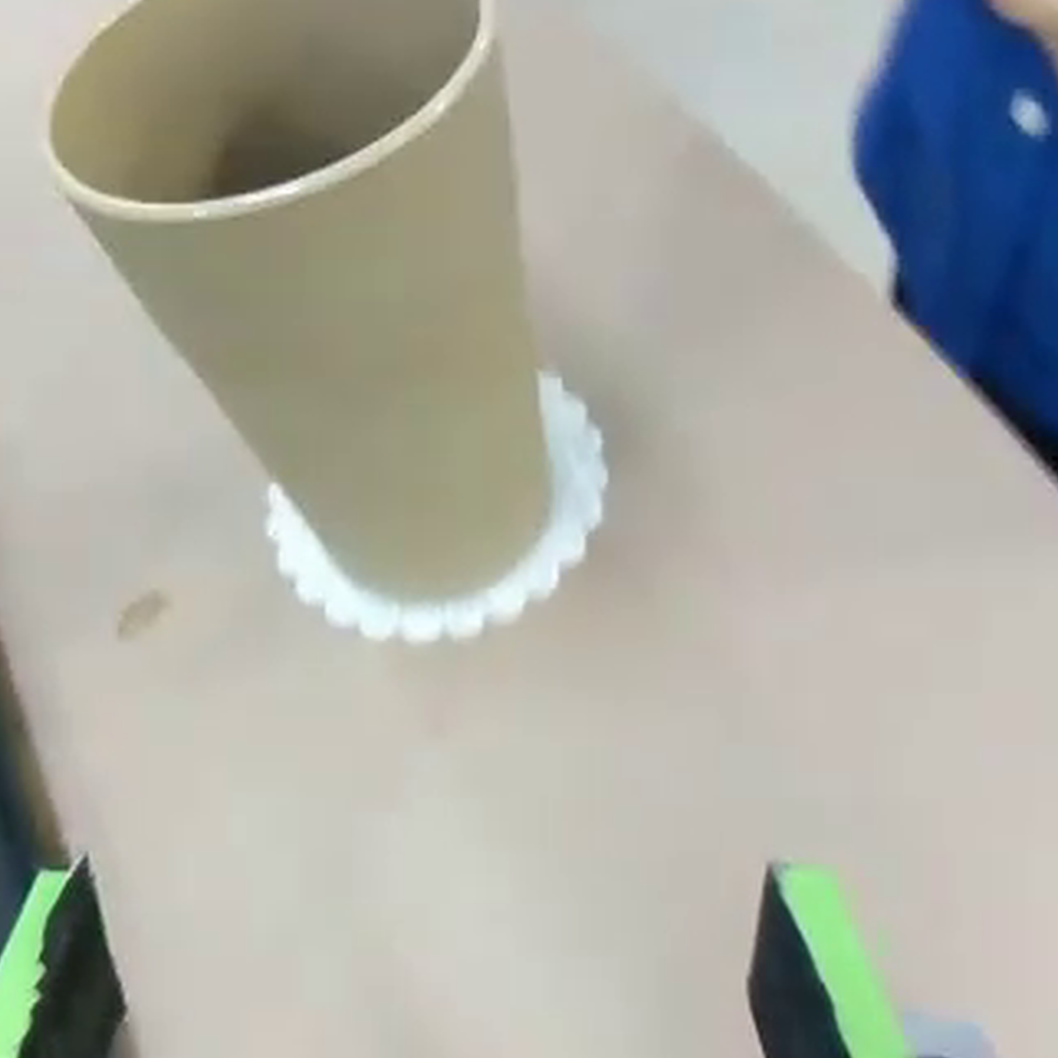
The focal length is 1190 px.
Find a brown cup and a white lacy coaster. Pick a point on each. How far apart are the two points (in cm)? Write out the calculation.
Brown cup: pixel (284, 142), depth ~ 25.3 cm
White lacy coaster: pixel (349, 602), depth ~ 32.1 cm
Offset across the image ~ 10.4 cm
Depth offset = 32.1 - 25.3 = 6.8 cm
Straight-line distance = sqrt(offset across the image**2 + depth offset**2) = sqrt(10.4**2 + 6.8**2) = 12.4 cm
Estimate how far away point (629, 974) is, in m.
0.260
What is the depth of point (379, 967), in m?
0.273
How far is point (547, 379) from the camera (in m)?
0.342
